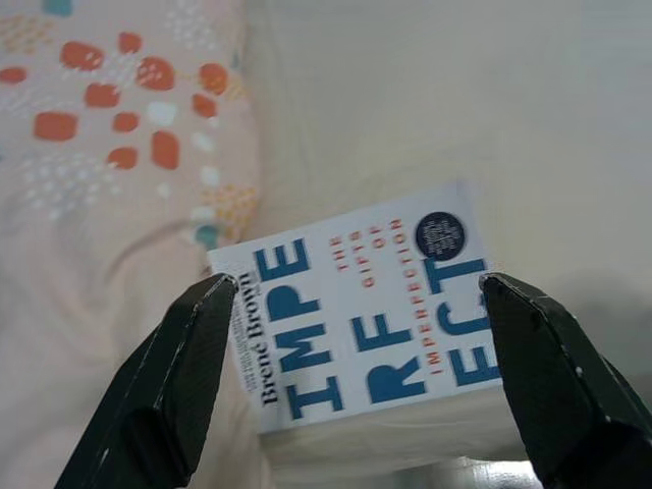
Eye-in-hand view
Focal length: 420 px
Measured from the camera, the book at x=367, y=326 is 304 mm away.
When the surface at x=23, y=393 and the surface at x=412, y=234 are compared by camera distance, the farther is the surface at x=412, y=234.
The surface at x=281, y=69 and the surface at x=1, y=30 sit about 254 mm from each other.
The estimated depth of the surface at x=281, y=69 from the camera is 472 mm.
The camera sees the surface at x=1, y=30 at a depth of 342 mm.
